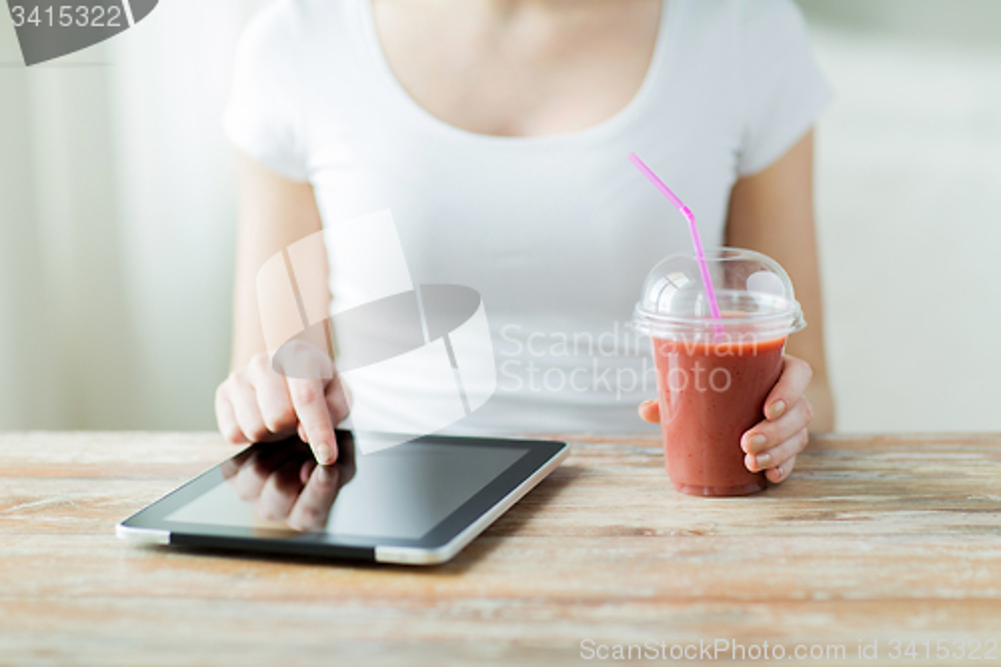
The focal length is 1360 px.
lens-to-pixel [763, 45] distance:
1160 mm.
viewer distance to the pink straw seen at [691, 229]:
805 mm.
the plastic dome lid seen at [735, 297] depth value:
796 mm.
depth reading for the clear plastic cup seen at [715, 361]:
784 mm.
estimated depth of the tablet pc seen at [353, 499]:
763 mm.
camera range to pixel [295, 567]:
703 mm.
